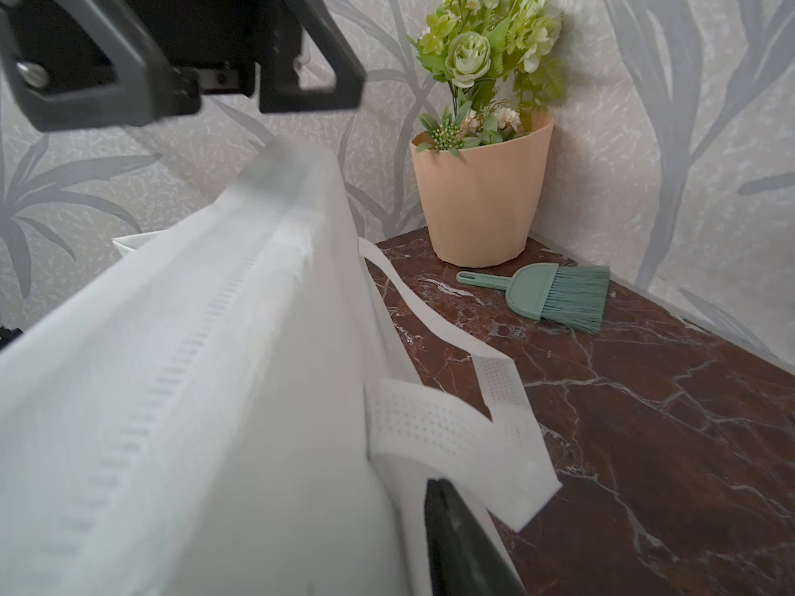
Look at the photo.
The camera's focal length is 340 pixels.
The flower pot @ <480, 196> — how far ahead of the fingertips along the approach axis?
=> 411 mm.
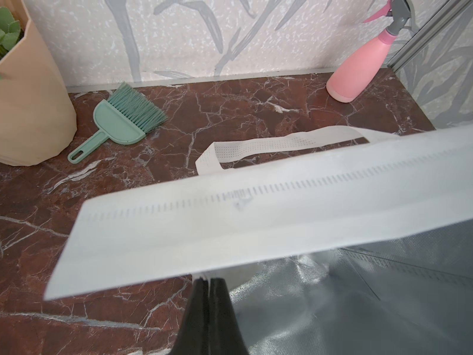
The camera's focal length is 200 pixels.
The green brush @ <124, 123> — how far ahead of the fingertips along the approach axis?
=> 351 mm.
